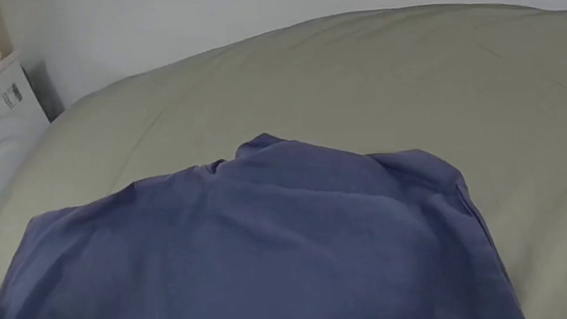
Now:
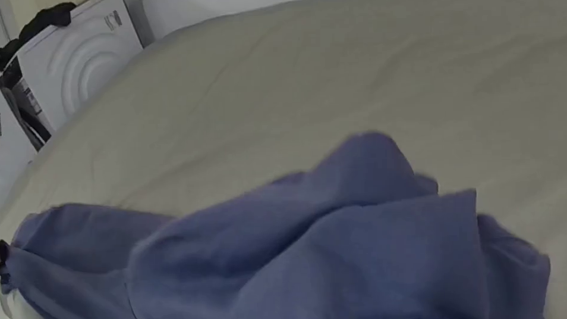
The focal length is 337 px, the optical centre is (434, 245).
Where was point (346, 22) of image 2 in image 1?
[233, 130]
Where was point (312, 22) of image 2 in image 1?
[194, 123]
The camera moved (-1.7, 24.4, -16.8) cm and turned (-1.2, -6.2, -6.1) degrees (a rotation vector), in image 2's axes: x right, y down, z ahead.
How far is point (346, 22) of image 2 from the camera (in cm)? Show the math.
Same point in image 1: (233, 130)
Lens distortion: too large to triangulate
Estimated depth ≈ 51.4 cm
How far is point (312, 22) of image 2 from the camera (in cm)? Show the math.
Same point in image 1: (194, 123)
Lens distortion: too large to triangulate
Estimated depth ≈ 55.2 cm
